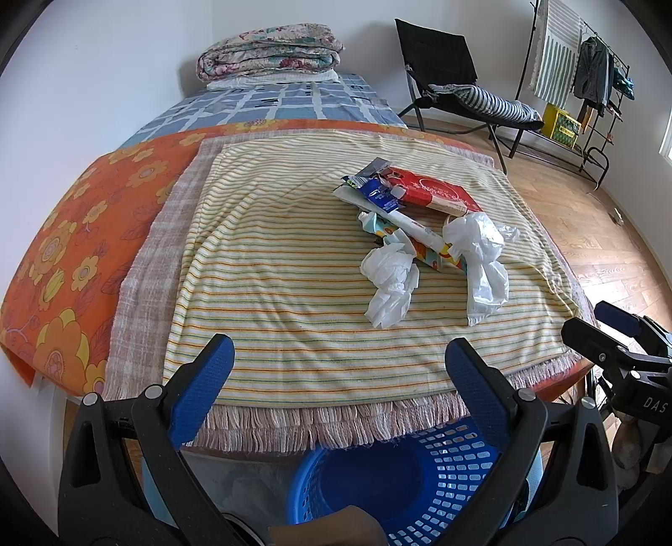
The spot at [322, 430] and the spot at [228, 125]: which is further from the camera? spot at [228, 125]
Find the distance between the spot at [227, 246] and the camera. Measure in mm. Roughly is fine. Digits only. 271
Is the spot at [436, 74] nearer the camera than the spot at [207, 244], or is it the reverse? spot at [207, 244]
How far from the camera would you say the spot at [240, 243] is in mm? Roughly is fine. Digits only. 273
Along the viewing direction, how far away is the spot at [403, 116] in mm? Roughly is fine. Digits only. 1520
